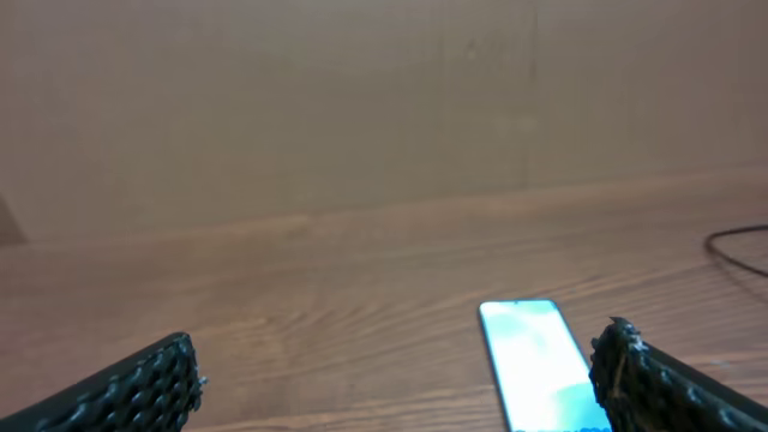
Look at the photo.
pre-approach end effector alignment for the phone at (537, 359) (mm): 127 to the right; 178 down
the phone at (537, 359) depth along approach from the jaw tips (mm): 169
